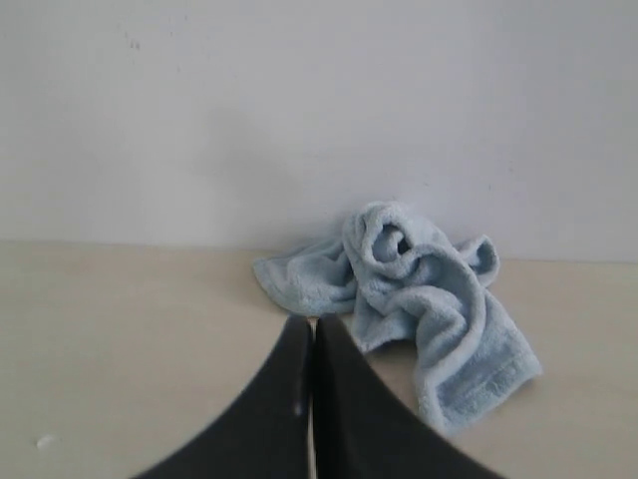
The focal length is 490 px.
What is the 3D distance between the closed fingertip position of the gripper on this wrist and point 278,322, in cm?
46.0

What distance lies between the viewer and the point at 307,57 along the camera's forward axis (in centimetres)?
62.8

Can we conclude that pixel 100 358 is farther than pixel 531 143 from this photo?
No

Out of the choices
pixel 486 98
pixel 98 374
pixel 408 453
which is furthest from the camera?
pixel 486 98

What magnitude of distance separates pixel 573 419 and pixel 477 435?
0.077 meters

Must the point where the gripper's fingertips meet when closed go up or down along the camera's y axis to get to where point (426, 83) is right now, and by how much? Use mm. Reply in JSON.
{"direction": "up", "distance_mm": 195}

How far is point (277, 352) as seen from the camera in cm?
9.6

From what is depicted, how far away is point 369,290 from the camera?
21.35 inches

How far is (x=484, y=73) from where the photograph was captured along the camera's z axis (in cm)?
57.4

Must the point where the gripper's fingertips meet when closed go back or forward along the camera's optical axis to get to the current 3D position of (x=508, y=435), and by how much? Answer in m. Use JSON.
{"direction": "forward", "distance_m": 0.259}

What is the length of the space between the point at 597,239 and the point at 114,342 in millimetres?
592

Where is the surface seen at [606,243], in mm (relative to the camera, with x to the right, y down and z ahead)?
(356, 31, 609)

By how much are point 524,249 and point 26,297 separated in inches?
27.25

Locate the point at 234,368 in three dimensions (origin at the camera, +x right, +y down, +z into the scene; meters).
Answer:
(-0.083, 0.152, 0.498)

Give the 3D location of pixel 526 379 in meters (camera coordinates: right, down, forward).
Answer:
(0.183, 0.140, 0.432)

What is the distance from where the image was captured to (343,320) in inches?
22.07

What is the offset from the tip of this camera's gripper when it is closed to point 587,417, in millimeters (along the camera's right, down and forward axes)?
(212, 123, 267)

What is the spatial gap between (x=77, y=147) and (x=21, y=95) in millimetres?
117

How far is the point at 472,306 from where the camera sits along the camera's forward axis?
0.485 metres

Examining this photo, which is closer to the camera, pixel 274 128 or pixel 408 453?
pixel 408 453

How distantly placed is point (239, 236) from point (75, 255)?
0.301 meters

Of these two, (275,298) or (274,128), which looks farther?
(274,128)

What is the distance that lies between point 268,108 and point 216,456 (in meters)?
0.637

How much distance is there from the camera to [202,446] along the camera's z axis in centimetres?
6.6

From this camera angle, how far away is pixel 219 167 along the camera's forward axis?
73.2 cm

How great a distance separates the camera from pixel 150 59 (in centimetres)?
69.4

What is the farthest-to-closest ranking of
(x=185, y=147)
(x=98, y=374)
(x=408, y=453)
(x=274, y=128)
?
1. (x=185, y=147)
2. (x=274, y=128)
3. (x=98, y=374)
4. (x=408, y=453)
